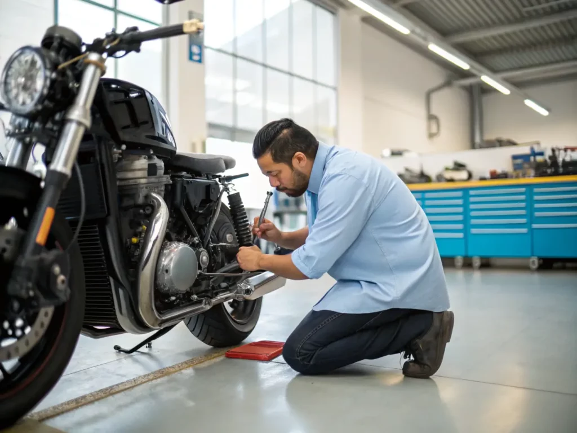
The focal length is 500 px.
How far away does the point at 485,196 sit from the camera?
580cm

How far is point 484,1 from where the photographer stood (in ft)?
27.0

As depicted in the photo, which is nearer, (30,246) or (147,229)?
(30,246)

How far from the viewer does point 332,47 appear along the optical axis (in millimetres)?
8391

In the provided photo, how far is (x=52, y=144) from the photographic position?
3.89ft

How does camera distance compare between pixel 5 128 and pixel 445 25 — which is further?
pixel 445 25

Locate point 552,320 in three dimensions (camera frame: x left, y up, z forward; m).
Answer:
(-1.37, -0.54, 2.62)

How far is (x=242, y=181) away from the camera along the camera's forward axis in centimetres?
668

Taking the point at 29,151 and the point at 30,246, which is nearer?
the point at 30,246

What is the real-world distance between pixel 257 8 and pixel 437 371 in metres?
6.46

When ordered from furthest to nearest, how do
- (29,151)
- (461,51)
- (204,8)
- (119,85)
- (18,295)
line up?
1. (461,51)
2. (204,8)
3. (119,85)
4. (29,151)
5. (18,295)

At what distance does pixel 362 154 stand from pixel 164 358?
111 centimetres

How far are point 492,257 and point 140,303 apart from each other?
17.4 feet

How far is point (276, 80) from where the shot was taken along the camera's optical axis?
7.55 m

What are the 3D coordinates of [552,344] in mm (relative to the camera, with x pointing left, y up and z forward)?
(-1107, -535, 2113)

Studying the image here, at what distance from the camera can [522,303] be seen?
10.6 ft

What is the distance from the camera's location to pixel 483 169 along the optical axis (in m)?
6.33

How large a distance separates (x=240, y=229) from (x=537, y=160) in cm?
472

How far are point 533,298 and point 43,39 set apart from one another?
3.30 m

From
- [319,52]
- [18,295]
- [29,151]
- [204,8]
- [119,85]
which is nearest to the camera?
[18,295]

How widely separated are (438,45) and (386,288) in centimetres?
741

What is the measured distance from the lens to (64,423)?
133 centimetres

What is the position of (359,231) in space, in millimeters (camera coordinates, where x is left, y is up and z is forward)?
(-231, -49, 1649)
